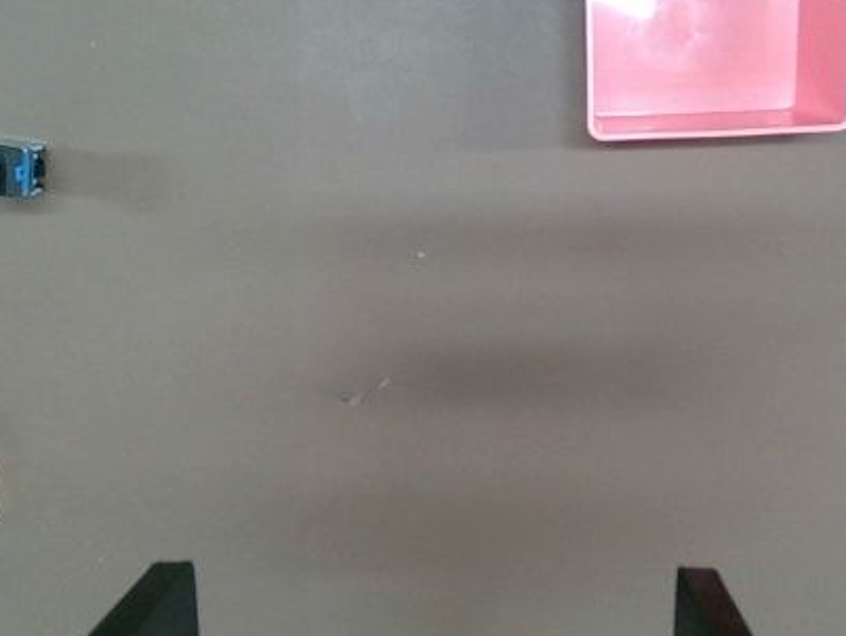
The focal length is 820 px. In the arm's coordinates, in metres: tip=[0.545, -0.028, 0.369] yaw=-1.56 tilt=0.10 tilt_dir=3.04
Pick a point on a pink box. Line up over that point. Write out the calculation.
Pink box: pixel (727, 28)
Where the gripper would land: (481, 260)
Offset right in the image ≈ 0.152 m
Offset up in the image ≈ 0.142 m
Image right, in the arm's axes = (cos(yaw), sin(yaw)) = (cos(-1.56), sin(-1.56)) = (0.011, -1.000)
Image up, in the arm's axes = (-sin(yaw), cos(yaw)) = (1.000, 0.011)
Move = offset right × image right + offset up × image up = 0.152 × (0.011, -1.000) + 0.142 × (1.000, 0.011) = (0.144, -0.150) m
Goal = tip + move = (0.545, -0.028) + (0.144, -0.150) = (0.689, -0.178) m
Distance to move = √(0.144² + (-0.150)²) = 0.208 m
Lined up already (within 0.02 m)? 0.208 ≥ 0.02, so no
